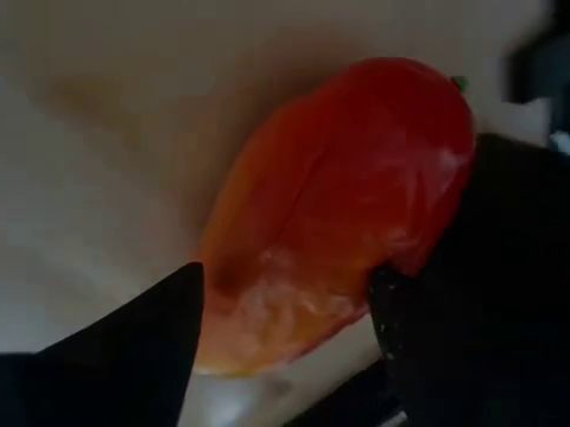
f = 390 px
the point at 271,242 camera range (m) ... 0.104
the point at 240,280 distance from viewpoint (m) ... 0.106
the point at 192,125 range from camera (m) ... 0.111
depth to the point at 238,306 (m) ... 0.108
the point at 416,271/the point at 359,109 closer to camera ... point at 359,109
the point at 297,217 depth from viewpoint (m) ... 0.103
